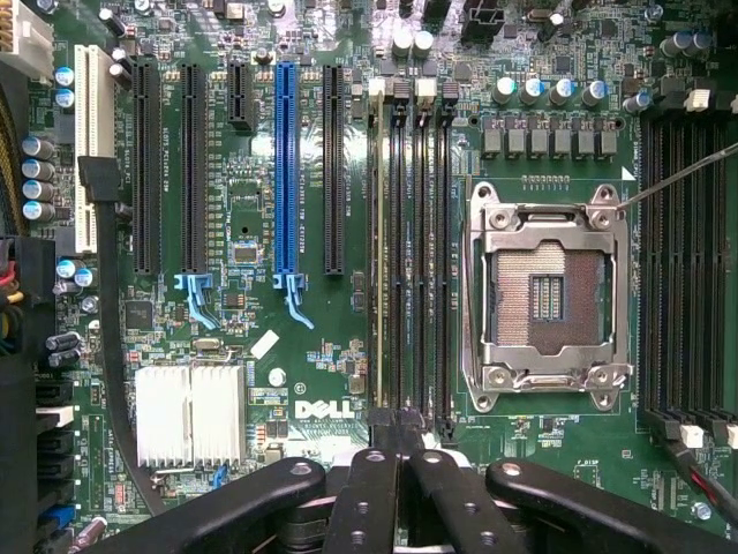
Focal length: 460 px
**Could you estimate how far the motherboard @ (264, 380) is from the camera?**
Roughly 20.2cm

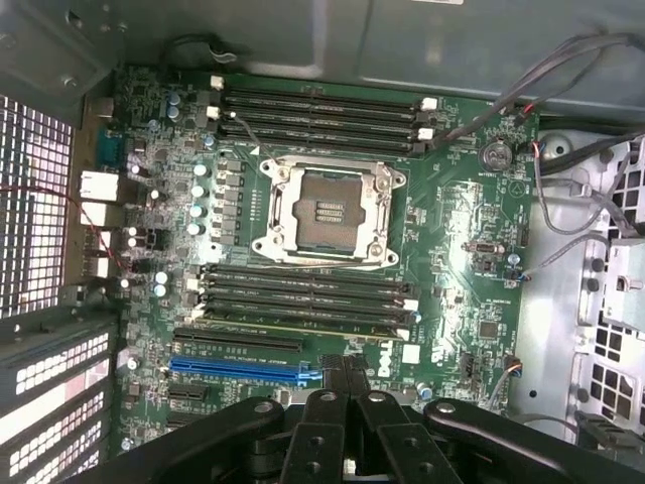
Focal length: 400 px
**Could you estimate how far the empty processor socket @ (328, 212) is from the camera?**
Roughly 27.8cm

